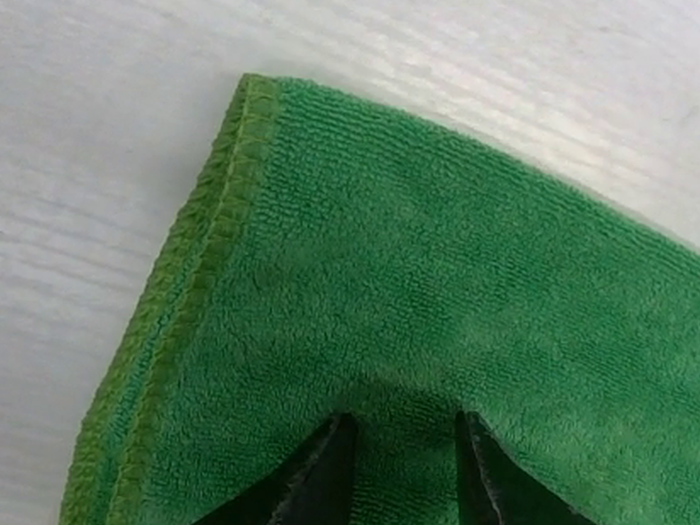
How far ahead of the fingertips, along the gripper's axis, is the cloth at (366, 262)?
0.7 in

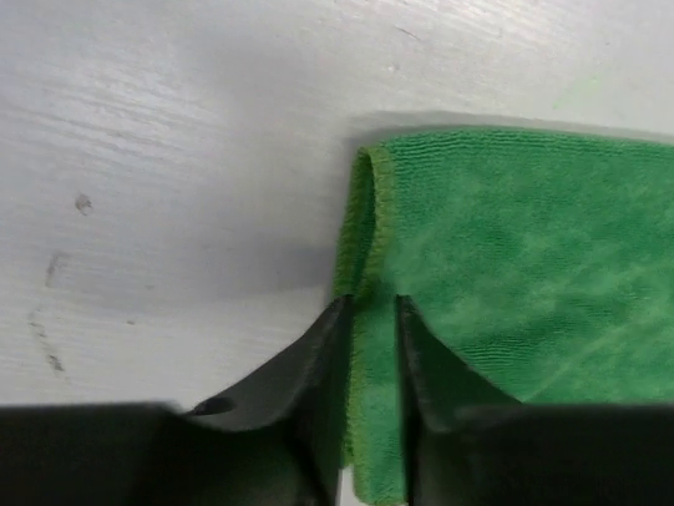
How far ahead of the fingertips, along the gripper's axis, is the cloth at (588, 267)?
0.9 in

